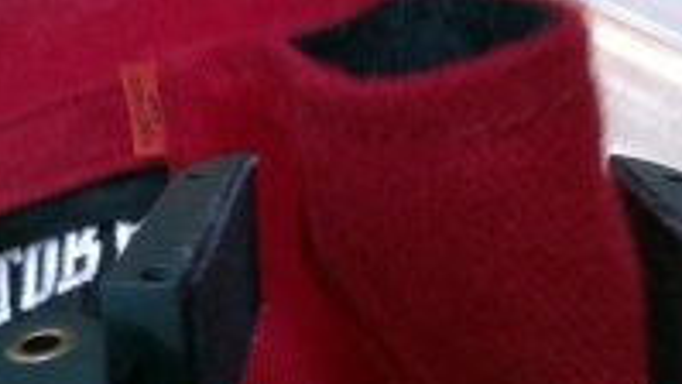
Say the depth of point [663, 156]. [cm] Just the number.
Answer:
15.1
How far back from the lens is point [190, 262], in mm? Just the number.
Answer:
74
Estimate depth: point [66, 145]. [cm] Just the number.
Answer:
15.4
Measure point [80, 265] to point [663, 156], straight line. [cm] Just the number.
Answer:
12.3
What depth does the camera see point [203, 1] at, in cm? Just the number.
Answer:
18.5
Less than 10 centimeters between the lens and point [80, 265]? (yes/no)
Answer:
No.
